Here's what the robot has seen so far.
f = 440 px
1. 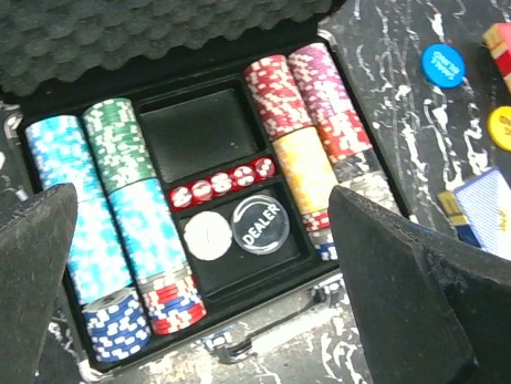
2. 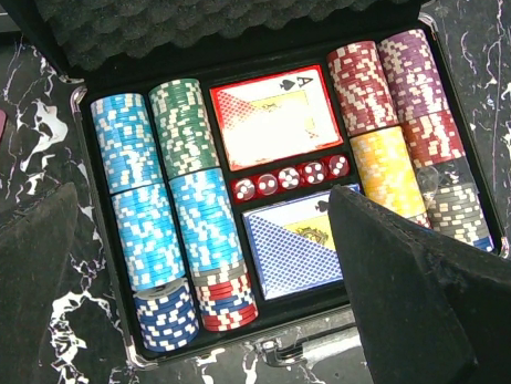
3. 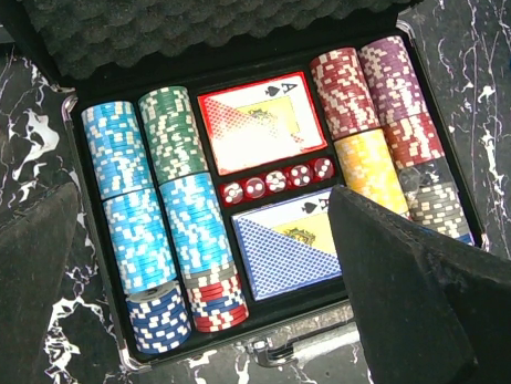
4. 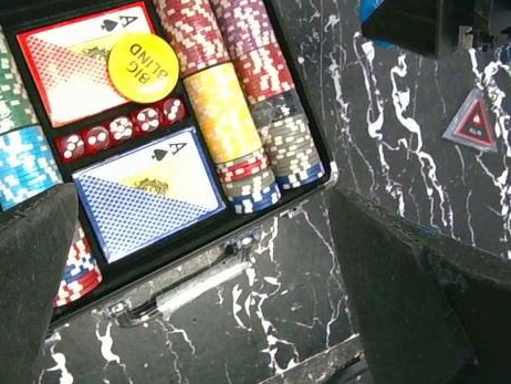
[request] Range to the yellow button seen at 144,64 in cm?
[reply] Depth: 30.4 cm.
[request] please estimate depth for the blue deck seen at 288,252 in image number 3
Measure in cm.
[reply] Looks like 32.6 cm.
